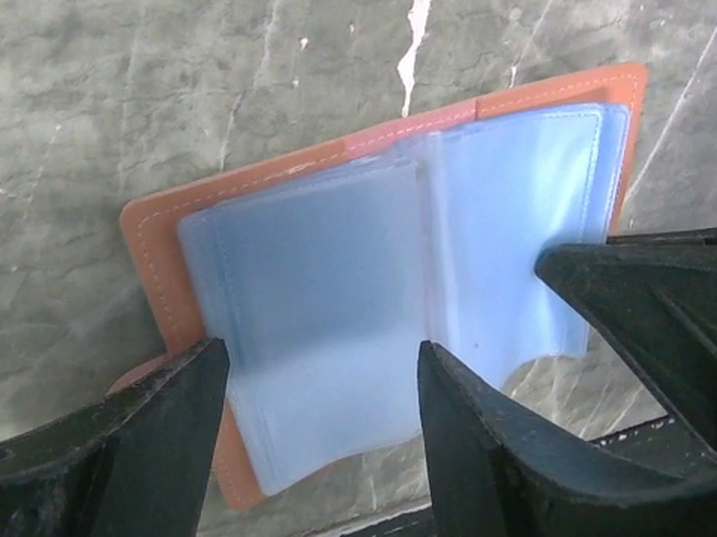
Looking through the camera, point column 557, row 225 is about 0.195 meters away.
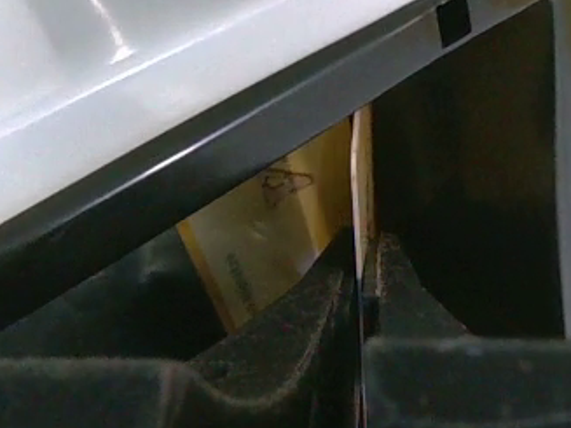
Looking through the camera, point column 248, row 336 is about 0.091 meters away.
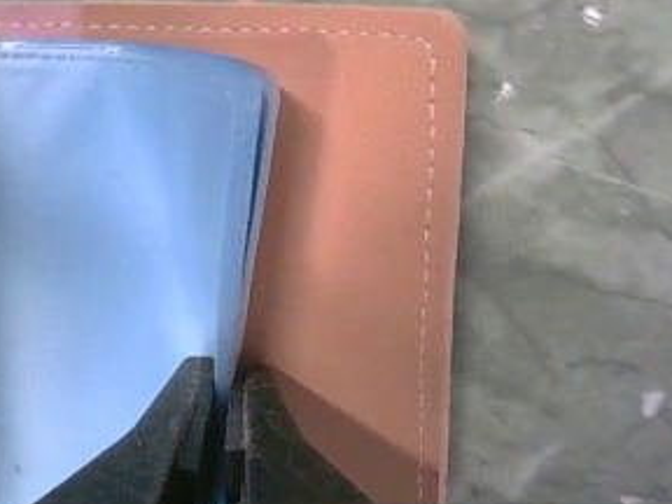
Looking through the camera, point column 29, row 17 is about 0.143 meters away.
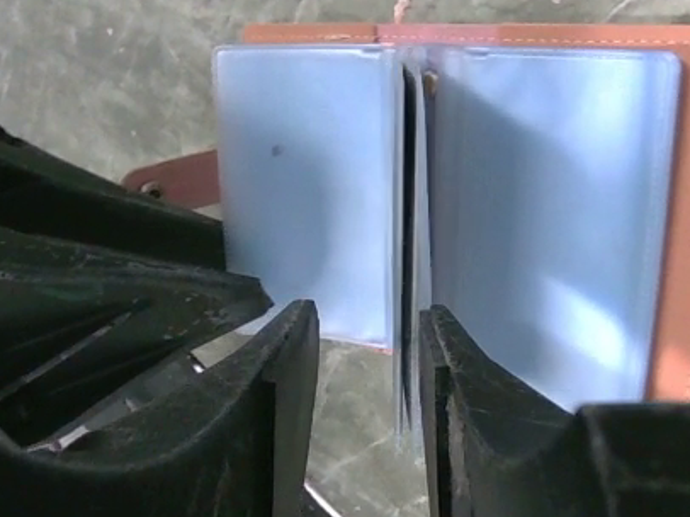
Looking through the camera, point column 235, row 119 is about 0.221 meters away.
